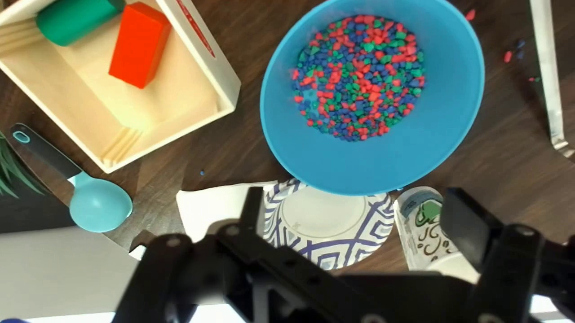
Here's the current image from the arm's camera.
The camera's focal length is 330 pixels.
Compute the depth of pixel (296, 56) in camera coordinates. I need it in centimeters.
roughly 28.3 cm
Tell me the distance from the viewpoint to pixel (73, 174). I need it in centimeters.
roughly 35.1 cm
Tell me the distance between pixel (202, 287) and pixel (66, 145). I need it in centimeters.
roughly 30.8 cm
